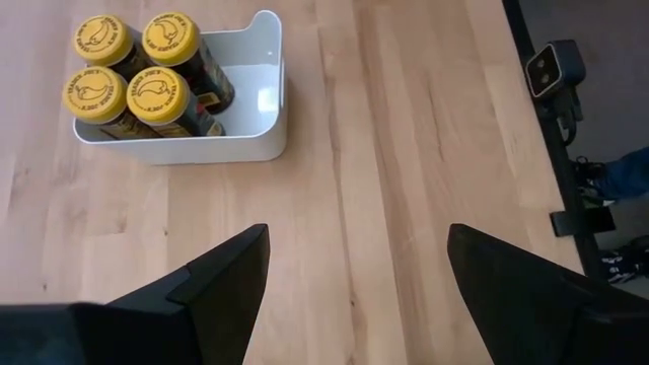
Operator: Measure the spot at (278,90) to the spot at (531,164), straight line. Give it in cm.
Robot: about 27.6 cm
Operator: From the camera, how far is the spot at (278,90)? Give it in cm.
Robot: about 30.2 cm
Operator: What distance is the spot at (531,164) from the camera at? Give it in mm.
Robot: about 350 mm
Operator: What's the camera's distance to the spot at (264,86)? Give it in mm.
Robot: about 390 mm
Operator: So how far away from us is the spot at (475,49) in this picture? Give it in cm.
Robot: about 39.0 cm
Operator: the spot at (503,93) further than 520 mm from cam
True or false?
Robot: false
